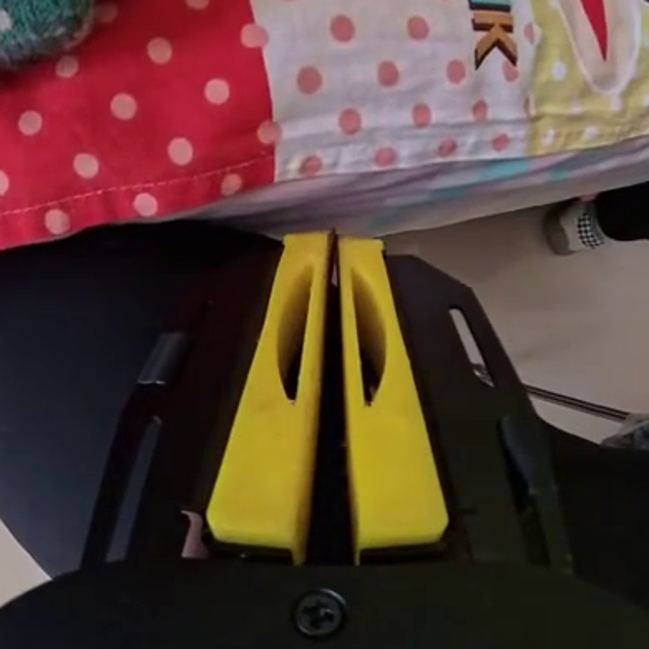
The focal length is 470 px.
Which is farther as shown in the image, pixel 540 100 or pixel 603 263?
pixel 603 263

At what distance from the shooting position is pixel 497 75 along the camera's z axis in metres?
0.16

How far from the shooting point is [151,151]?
0.13 meters

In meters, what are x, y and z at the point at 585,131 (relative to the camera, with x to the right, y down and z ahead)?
(0.131, -0.093, 0.199)

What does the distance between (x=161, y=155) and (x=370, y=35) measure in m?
0.08

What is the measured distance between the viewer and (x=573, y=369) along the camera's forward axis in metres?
0.96

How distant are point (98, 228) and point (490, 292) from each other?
840mm

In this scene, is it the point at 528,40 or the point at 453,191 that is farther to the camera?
the point at 453,191

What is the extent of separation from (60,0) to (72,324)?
9.8 centimetres

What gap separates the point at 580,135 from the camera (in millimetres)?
199

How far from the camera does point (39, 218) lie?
5.16 inches

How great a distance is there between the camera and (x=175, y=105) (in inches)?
5.10

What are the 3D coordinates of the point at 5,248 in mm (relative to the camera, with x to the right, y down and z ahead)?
(-105, -22, 133)

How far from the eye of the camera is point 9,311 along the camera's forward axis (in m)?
0.14

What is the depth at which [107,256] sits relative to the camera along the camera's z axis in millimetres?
152

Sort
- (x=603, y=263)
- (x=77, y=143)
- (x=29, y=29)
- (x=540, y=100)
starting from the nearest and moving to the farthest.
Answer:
(x=29, y=29) → (x=77, y=143) → (x=540, y=100) → (x=603, y=263)

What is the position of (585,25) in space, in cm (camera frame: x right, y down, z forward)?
(12.2, -13.5, 16.6)

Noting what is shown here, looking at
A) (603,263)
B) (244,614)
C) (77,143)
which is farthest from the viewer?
(603,263)

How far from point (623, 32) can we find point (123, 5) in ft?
0.75

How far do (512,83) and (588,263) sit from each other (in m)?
0.93

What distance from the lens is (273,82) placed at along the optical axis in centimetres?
13.5

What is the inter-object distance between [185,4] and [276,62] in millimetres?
36

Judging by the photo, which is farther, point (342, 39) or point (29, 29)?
point (342, 39)
